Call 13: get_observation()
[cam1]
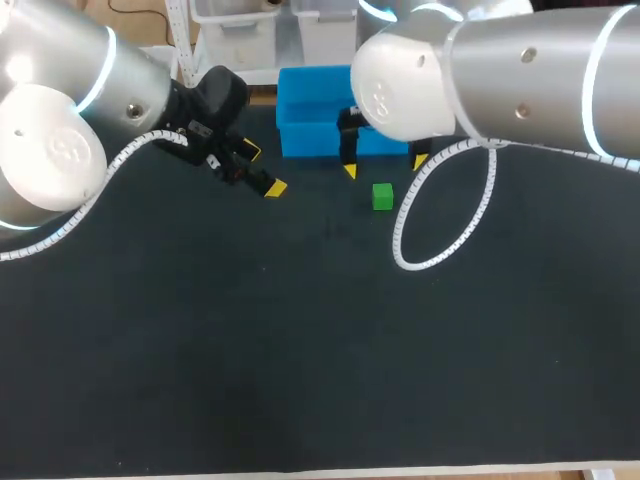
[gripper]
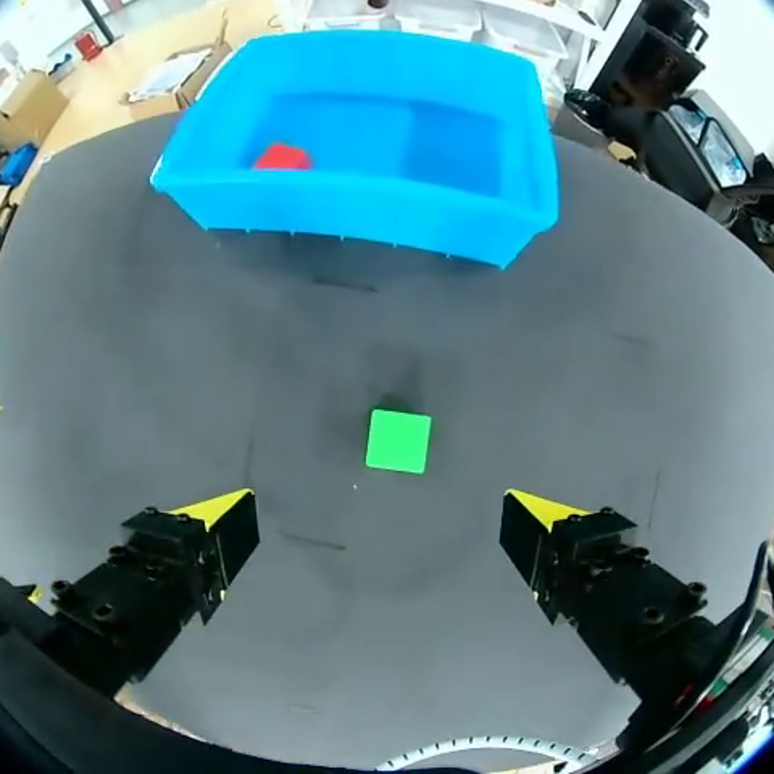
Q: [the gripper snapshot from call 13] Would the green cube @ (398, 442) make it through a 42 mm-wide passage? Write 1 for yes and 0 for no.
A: 1
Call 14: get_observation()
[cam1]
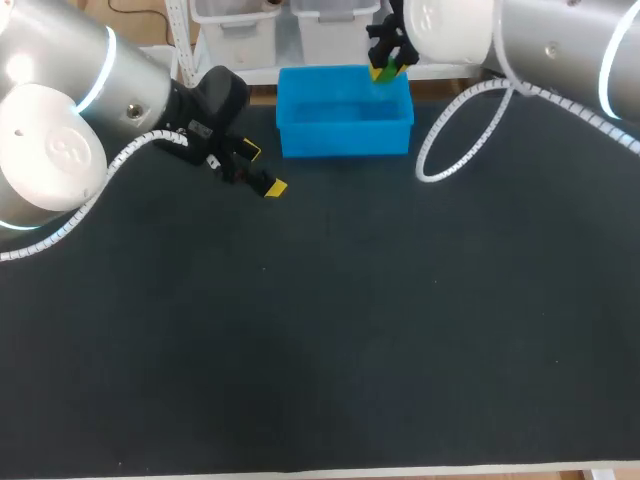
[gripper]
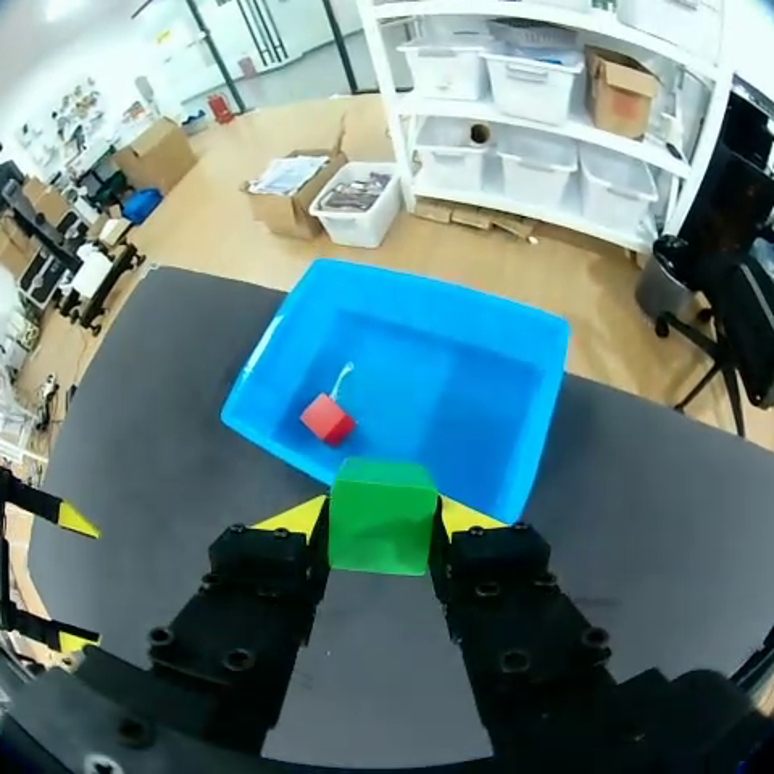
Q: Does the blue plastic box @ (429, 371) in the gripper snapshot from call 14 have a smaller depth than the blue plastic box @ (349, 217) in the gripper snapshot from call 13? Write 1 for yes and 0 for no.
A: 0
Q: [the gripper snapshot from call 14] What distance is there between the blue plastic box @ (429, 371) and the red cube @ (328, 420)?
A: 98 mm
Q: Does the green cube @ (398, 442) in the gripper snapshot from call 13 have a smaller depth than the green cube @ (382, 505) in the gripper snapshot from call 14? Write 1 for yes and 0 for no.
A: 0
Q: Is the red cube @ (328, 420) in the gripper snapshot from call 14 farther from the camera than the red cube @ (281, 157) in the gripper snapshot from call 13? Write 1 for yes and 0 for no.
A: 1
